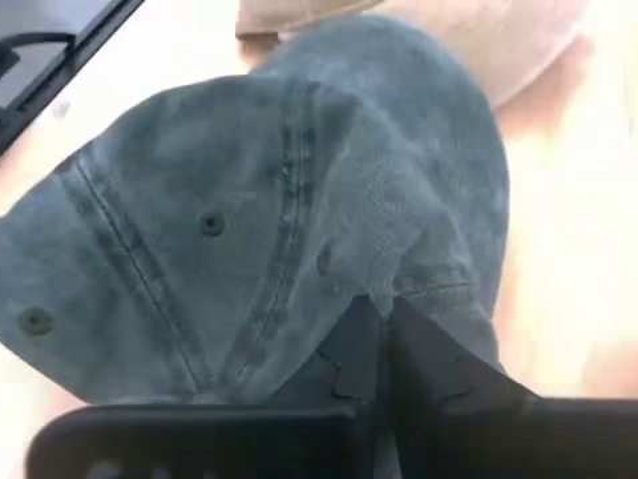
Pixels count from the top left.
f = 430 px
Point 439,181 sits 12.8 cm from the camera.
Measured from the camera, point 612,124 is 21.8 cm away.
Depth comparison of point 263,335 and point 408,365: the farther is point 263,335.
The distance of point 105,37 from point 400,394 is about 28.3 cm.
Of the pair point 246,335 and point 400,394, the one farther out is point 246,335.
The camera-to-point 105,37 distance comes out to 26.9 cm.
